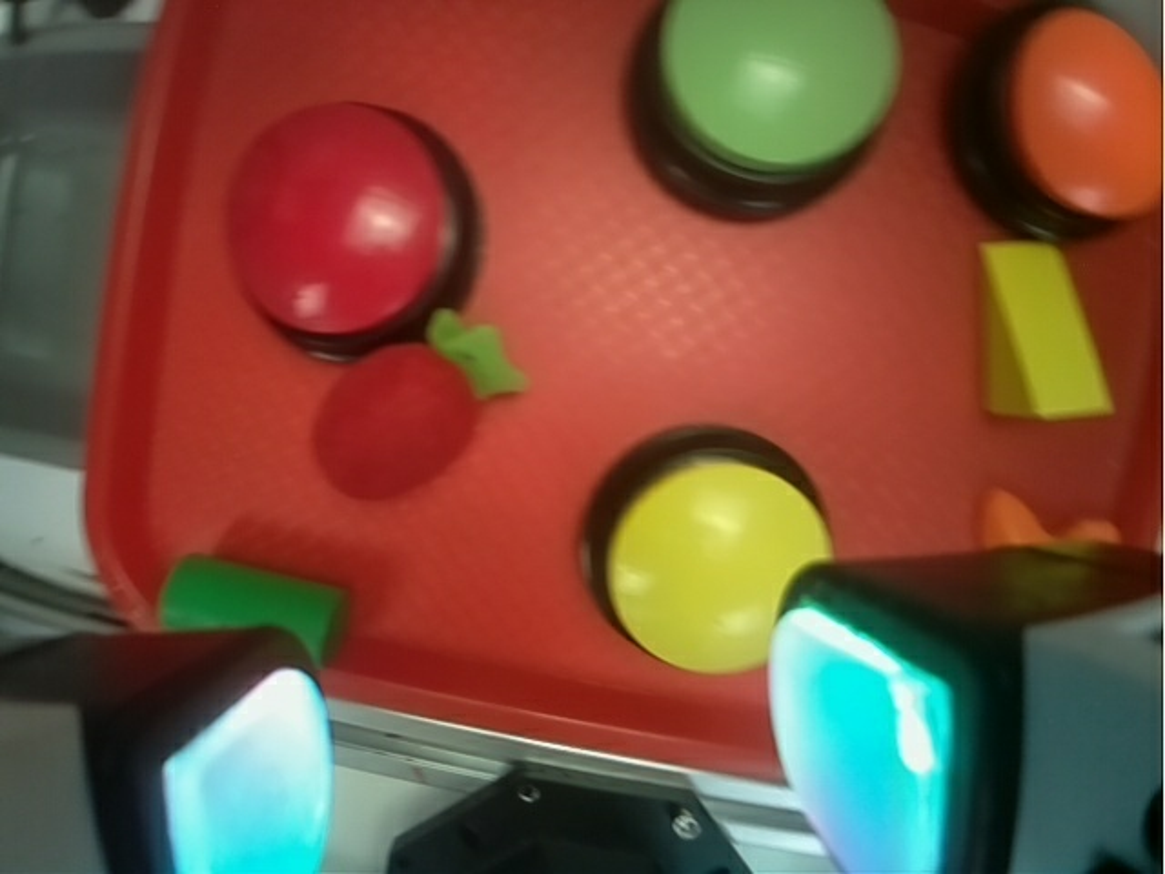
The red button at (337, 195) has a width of 0.069 meters.
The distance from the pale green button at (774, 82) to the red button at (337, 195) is 0.132 meters.
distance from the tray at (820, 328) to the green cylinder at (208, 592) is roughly 0.228 meters
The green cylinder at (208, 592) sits 0.198 meters from the camera.
